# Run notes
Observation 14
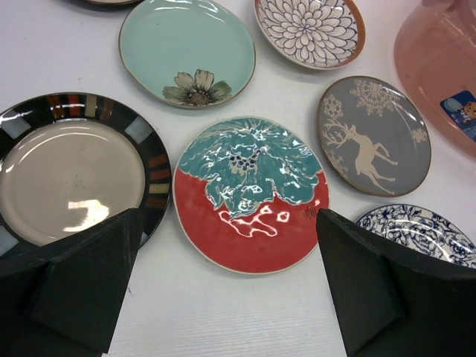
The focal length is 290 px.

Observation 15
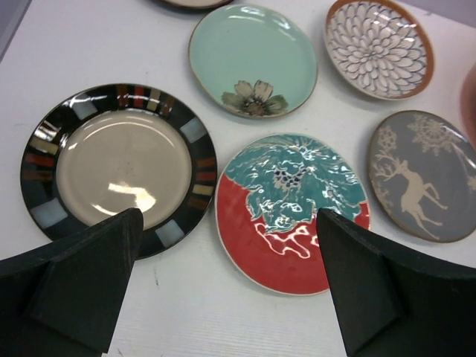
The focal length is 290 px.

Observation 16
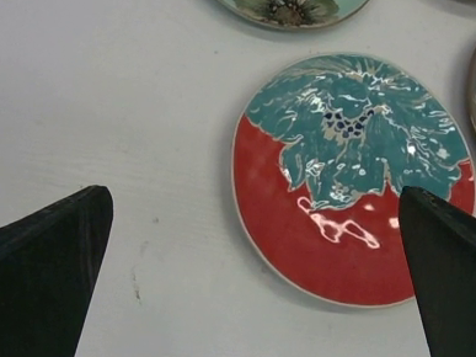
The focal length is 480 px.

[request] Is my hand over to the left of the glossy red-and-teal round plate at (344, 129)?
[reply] yes
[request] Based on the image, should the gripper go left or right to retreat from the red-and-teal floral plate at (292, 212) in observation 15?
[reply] left
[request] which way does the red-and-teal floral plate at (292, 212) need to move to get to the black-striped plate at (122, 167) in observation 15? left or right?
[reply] left
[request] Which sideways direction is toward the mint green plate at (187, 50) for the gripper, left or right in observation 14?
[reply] left
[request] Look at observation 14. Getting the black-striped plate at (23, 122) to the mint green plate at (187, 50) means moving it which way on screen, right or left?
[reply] right
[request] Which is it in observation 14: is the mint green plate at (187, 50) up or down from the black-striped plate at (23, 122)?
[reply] up
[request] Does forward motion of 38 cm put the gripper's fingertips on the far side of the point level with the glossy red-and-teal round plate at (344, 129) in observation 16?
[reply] yes
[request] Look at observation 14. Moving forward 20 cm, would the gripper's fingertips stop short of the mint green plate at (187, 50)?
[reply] yes
